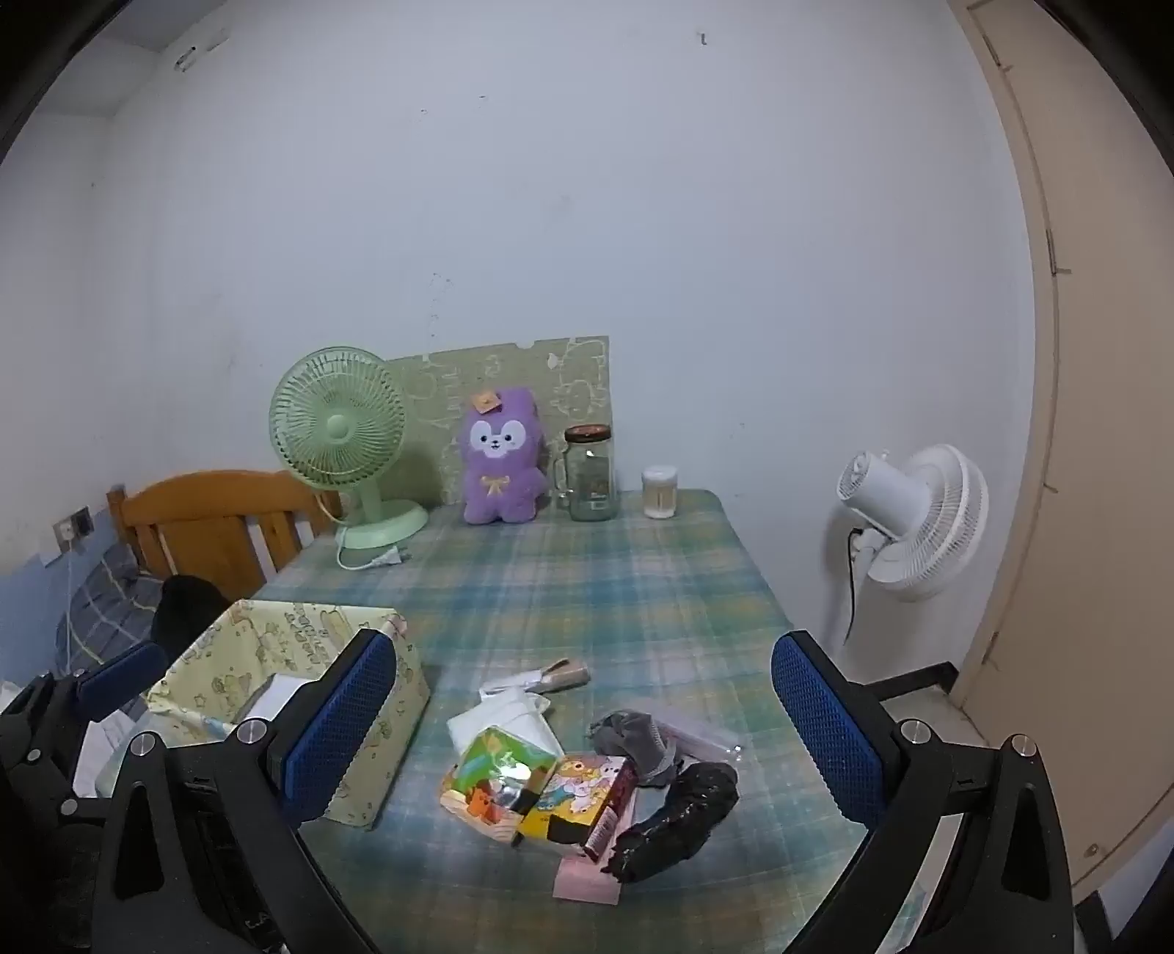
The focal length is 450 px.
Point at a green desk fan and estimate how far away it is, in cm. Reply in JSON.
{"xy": [336, 409], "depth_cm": 56.3}
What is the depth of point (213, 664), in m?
0.289
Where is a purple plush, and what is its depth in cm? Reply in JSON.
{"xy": [499, 442], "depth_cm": 70.8}
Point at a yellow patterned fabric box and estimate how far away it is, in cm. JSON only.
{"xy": [258, 641], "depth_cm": 35.4}
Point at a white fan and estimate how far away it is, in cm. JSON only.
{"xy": [927, 508], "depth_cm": 59.4}
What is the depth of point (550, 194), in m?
0.629
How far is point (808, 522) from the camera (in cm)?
83.6
